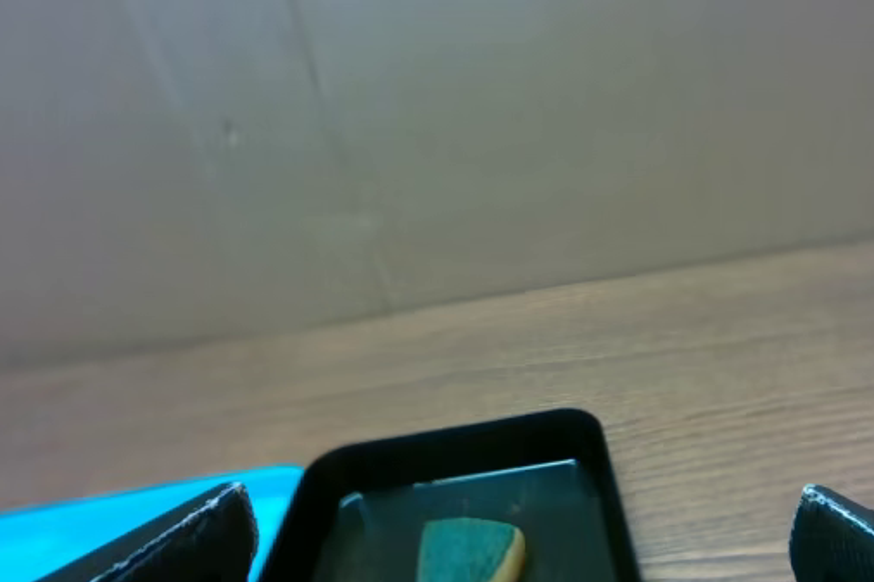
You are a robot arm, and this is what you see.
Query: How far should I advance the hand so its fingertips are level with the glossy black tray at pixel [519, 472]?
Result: About 21.6 cm
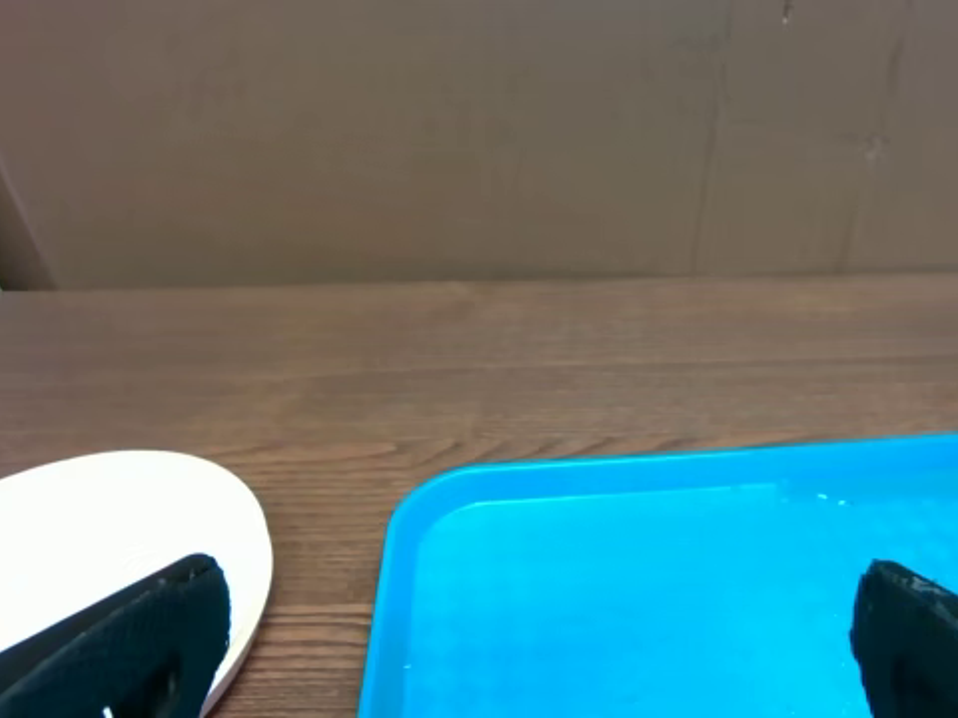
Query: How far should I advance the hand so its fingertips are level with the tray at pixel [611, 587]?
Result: About 15.1 cm
